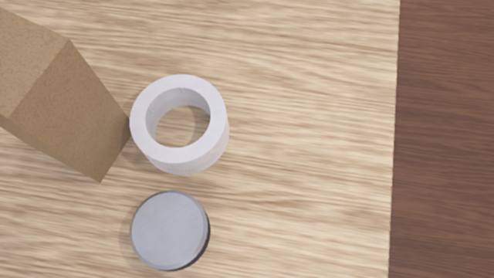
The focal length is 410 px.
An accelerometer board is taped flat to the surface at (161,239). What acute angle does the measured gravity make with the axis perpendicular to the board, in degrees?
0
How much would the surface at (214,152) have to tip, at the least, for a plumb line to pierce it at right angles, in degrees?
90
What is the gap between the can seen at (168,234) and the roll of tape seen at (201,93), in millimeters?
26
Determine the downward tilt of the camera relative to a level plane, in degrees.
69
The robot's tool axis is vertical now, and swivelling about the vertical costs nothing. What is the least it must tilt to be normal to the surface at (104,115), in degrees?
90
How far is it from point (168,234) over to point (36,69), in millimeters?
208
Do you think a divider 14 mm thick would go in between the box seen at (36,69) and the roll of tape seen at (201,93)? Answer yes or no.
no
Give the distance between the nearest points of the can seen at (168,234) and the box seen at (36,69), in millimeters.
68
